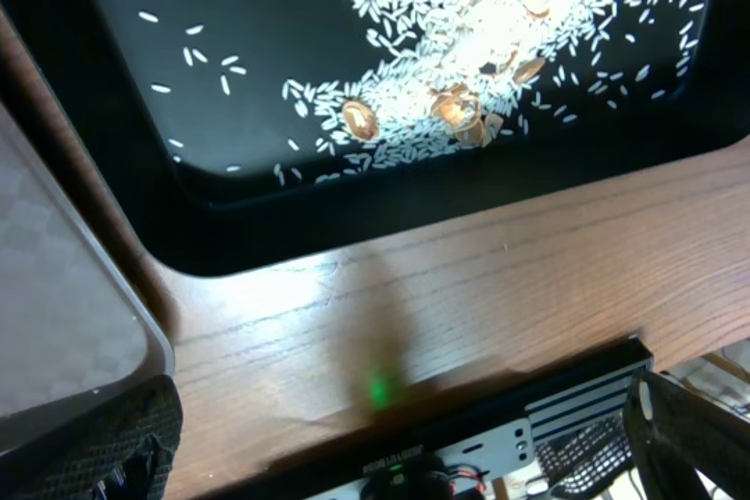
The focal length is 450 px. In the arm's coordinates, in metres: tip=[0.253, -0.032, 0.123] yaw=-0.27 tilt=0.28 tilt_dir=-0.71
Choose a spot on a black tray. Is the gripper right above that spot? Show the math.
Black tray: pixel (222, 222)
Where the gripper would land: (319, 174)
Gap right in the image ≈ -0.045 m
Gap up in the image ≈ -0.016 m
Image right, in the arm's axes = (cos(yaw), sin(yaw)) = (cos(-0.27), sin(-0.27)) = (0.964, -0.267)
Image up, in the arm's axes = (-sin(yaw), cos(yaw)) = (0.267, 0.964)
Move = gap right × image right + gap up × image up = -0.045 × (0.964, -0.267) + (-0.016) × (0.267, 0.964) = (-0.048, -0.003) m
New position = tip + move = (0.253, -0.032) + (-0.048, -0.003) = (0.205, -0.035) m
Length of the move = √((-0.048)² + (-0.003)²) = 0.048 m
Lined up (within 0.02 m)? 0.048 ≥ 0.02, so no
